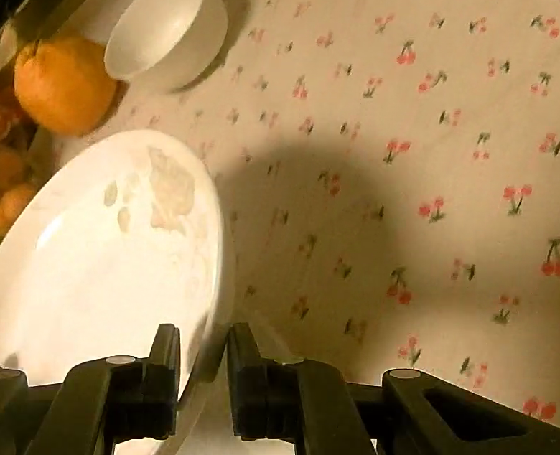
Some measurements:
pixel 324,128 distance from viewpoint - 31 centimeters.
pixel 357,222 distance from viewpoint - 27 centimeters.
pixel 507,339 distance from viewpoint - 21 centimeters.
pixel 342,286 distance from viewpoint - 26 centimeters.
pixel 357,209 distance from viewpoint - 27 centimeters.
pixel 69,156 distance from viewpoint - 46 centimeters.
